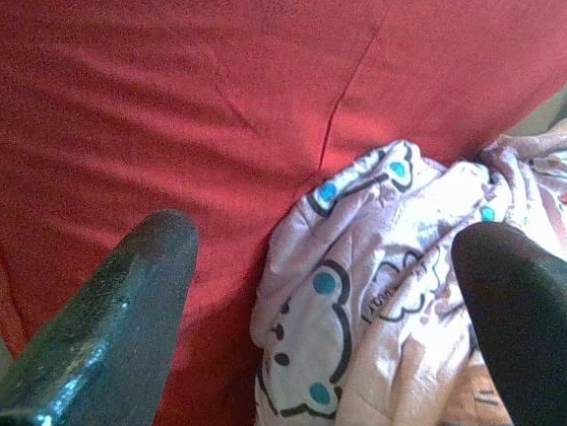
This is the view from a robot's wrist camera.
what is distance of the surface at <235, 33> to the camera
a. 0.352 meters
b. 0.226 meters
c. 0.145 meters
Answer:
b
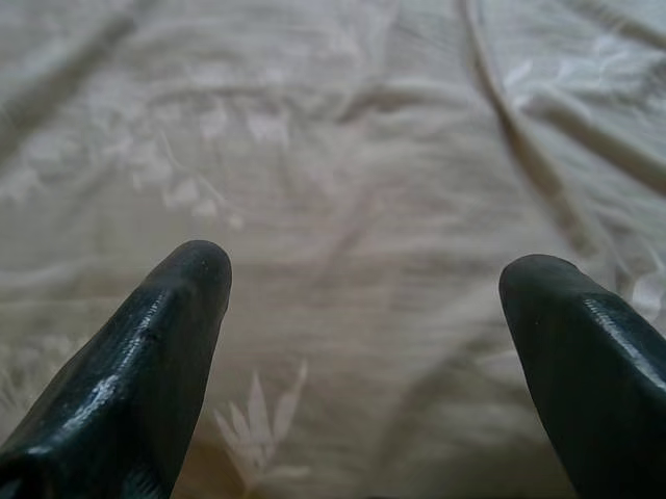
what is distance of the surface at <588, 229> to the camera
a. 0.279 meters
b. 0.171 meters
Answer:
a
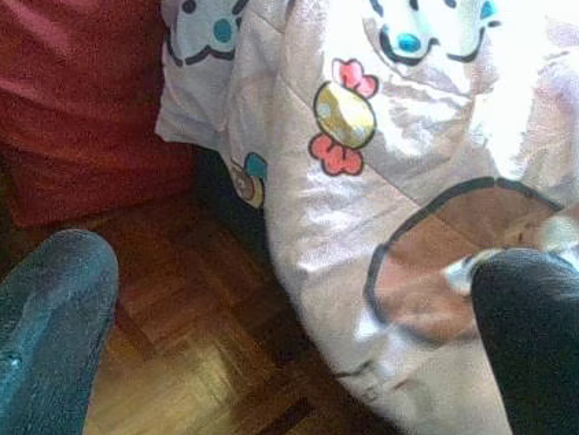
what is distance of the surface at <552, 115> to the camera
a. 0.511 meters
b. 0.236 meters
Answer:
a
